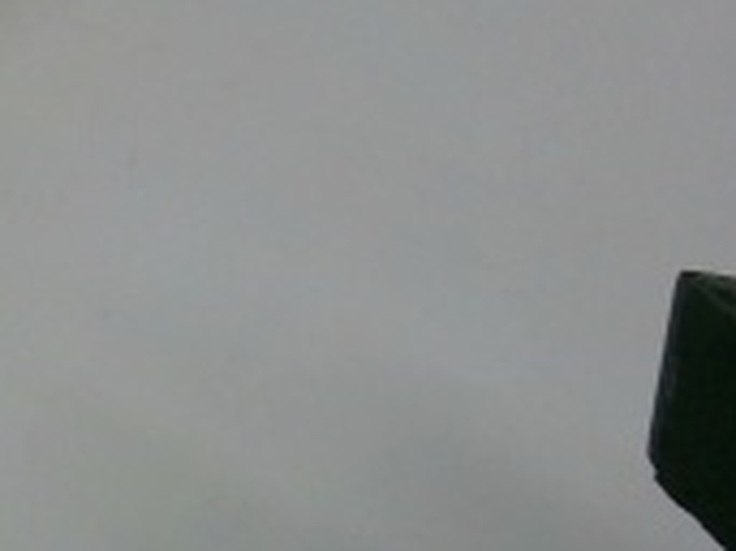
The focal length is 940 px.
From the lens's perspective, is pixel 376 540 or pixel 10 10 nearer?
pixel 376 540

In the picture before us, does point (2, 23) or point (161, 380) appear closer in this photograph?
point (161, 380)

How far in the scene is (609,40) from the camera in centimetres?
30.1

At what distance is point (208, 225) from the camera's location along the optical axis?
26.0 cm

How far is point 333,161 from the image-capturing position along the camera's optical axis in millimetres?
274

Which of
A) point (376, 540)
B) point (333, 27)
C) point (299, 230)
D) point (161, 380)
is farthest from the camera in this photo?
point (333, 27)

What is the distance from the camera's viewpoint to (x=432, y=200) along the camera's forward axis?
26.3 cm

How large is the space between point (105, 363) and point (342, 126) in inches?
4.06

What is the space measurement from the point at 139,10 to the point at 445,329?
0.177m

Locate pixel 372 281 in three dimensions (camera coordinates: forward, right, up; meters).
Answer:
(0.245, 0.000, -0.002)

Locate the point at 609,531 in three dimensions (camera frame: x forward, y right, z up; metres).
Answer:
(0.201, 0.047, -0.051)

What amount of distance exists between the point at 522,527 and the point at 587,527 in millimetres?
13

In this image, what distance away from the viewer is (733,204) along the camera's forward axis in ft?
0.841

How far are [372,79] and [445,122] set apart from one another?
1.20 inches

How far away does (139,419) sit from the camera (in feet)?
0.723

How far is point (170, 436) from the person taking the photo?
8.54 inches

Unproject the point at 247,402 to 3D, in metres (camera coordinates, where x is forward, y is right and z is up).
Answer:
(0.223, -0.029, -0.030)

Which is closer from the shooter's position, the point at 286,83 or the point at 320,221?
the point at 320,221

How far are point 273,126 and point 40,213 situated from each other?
0.075m

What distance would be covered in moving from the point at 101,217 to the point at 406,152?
9.0 cm

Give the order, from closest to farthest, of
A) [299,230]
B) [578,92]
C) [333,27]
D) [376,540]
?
[376,540] → [299,230] → [578,92] → [333,27]

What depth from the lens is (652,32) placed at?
303 mm

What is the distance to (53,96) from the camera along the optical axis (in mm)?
301
